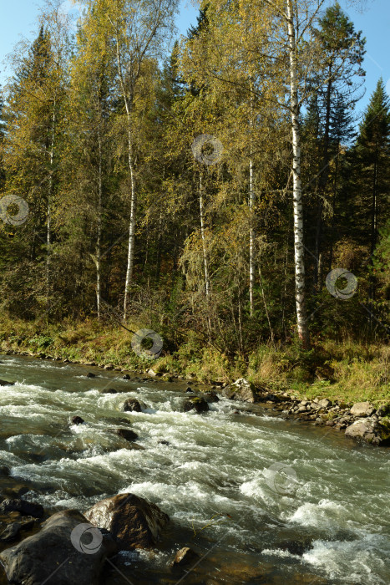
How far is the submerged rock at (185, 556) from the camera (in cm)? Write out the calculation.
Opposite edges: (174, 556), (198, 556)
Physical size ≈ 21.3 cm
Size in the image = 198 - 174 = 24 px
Focal length ≈ 430 px
Distance from the camera = focal length * physical size / size in the image = 430 * 21.3 / 24 = 381.6 cm
